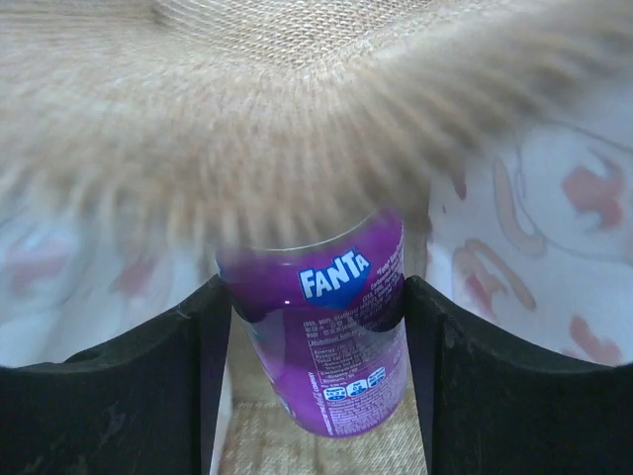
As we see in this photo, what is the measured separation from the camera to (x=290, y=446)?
8.39 inches

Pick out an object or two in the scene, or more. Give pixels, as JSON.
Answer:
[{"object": "brown canvas bag", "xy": [297, 99]}]

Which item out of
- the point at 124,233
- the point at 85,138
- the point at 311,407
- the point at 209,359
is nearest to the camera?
the point at 209,359

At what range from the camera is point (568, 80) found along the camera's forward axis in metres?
0.180

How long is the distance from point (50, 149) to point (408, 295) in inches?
6.49

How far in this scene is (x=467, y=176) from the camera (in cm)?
19.4

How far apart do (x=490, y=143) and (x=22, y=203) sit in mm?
222

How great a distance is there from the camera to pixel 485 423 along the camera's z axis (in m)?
0.072

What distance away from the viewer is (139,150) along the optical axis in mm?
175

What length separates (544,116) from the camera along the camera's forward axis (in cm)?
18.5

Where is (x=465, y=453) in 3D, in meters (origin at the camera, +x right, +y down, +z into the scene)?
(0.031, 0.046, 0.083)

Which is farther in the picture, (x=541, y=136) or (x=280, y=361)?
(x=541, y=136)

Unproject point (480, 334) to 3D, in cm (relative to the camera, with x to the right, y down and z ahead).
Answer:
(3.6, 2.1, 8.9)

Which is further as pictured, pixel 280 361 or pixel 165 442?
pixel 280 361

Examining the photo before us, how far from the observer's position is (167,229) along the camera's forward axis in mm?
191

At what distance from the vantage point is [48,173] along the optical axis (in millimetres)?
174

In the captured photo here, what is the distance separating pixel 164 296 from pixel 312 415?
110 mm

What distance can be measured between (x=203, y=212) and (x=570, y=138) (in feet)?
0.593
